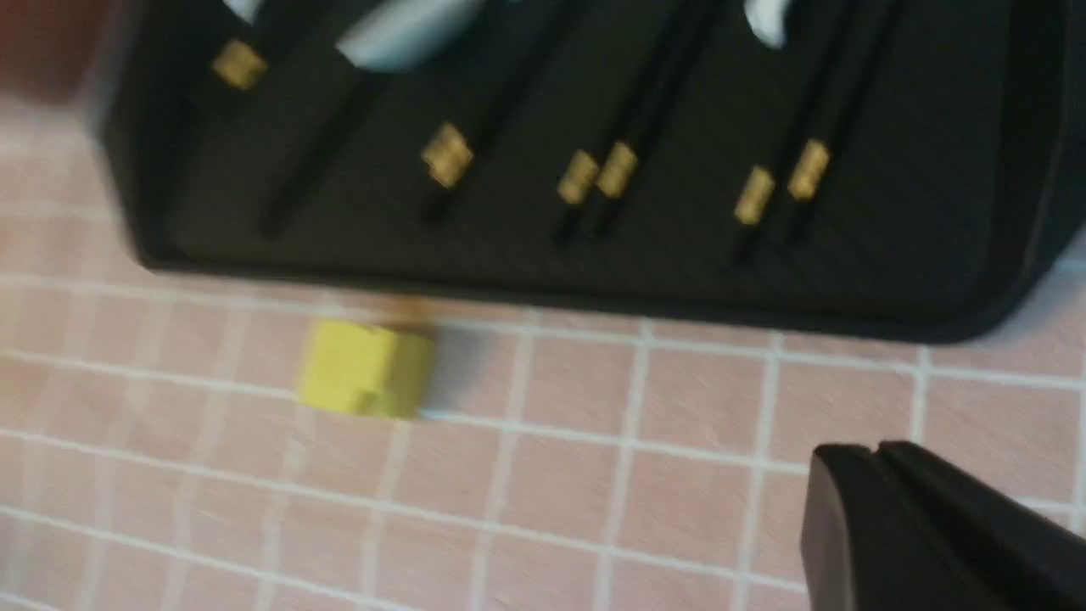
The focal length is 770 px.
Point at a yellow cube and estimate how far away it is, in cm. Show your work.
Location: (365, 369)
Edges: (302, 366), (433, 371)
Span in pixels = √((433 − 302)² + (371 − 366)²) = 131 px
Physical span ≈ 5.4 cm
Distance from the camera = focal length × physical span ÷ span in pixels = 770 × 5.4 ÷ 131 = 31.7 cm
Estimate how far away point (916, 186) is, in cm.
27.7
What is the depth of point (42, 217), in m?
0.432
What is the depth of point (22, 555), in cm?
39.5
